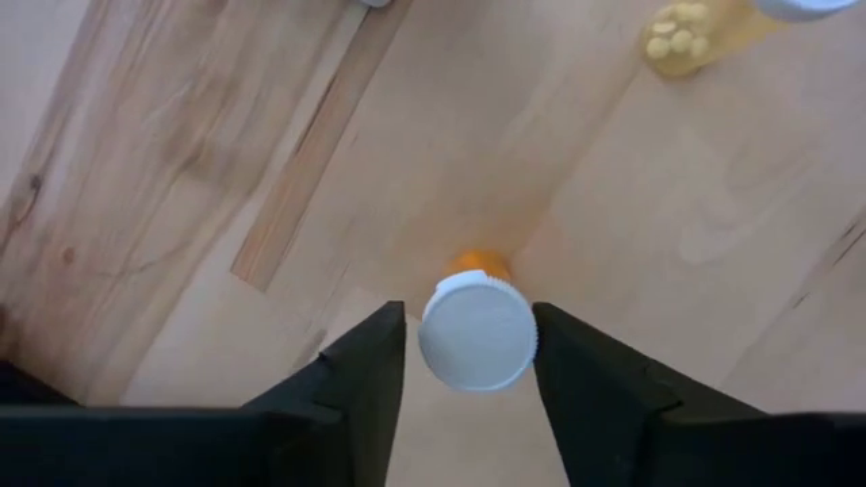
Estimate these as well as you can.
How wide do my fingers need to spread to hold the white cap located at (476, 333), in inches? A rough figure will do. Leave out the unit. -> 1
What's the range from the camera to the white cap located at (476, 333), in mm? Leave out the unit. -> 86
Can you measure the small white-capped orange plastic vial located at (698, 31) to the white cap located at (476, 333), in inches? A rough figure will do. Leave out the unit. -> 5
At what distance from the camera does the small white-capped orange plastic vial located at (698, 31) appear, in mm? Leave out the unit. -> 138
